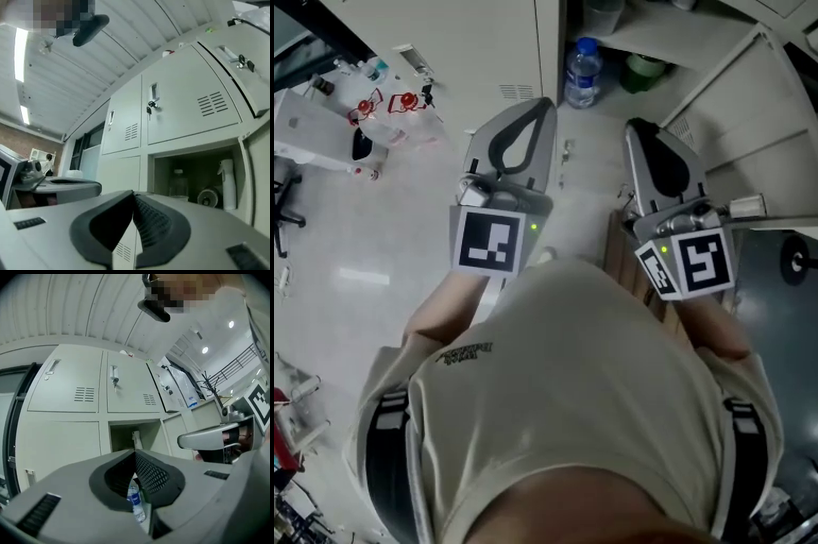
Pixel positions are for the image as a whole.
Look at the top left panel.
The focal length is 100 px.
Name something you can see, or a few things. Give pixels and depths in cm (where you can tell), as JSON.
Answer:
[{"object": "white spray bottle", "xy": [226, 184]}, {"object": "dark roll", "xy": [209, 198], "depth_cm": 27.6}, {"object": "clear bottle", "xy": [178, 181]}]

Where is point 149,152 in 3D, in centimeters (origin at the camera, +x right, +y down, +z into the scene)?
(4.4, 5.4, 30.3)

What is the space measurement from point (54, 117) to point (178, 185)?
11.751ft

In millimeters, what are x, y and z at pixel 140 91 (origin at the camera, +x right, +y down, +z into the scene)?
(27, -207, 455)

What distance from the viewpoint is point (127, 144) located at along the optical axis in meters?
0.385

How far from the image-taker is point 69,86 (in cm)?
170.3

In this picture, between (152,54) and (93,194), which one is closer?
(93,194)

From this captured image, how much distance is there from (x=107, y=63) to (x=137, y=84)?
1337 millimetres

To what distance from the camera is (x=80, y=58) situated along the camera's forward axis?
1.241 metres

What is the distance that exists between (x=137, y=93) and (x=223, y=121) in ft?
1.252

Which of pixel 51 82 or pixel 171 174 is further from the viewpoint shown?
pixel 51 82

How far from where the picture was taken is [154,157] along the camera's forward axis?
0.309 meters

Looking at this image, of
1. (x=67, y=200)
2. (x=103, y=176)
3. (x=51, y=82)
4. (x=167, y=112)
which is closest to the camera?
(x=67, y=200)

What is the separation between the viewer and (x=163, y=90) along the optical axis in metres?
0.355

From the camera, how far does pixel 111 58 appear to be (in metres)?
1.322

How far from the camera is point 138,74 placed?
1.730ft

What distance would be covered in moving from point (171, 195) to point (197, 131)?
0.984 ft

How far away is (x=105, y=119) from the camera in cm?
236.0
